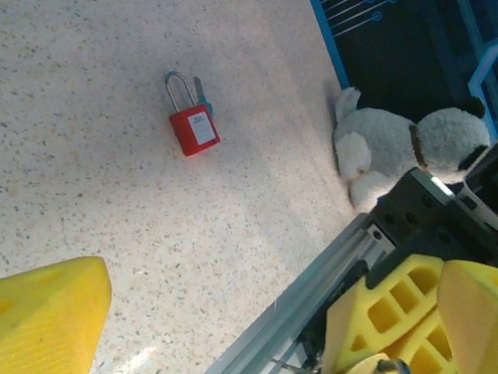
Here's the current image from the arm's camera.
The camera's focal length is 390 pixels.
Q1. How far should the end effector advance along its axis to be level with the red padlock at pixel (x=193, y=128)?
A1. ~286 millimeters

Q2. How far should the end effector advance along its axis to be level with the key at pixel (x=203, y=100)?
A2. ~344 millimeters

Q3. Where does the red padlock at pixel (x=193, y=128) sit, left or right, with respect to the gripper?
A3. left

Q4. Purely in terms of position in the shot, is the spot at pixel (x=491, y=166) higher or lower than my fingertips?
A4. higher

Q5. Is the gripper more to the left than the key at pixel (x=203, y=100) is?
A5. no

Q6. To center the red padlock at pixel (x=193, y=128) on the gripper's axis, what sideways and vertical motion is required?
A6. left by 81 millimeters and down by 99 millimeters

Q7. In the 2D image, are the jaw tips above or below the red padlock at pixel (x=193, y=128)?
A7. below

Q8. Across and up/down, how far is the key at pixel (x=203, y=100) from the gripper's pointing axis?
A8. left by 80 millimeters and down by 92 millimeters

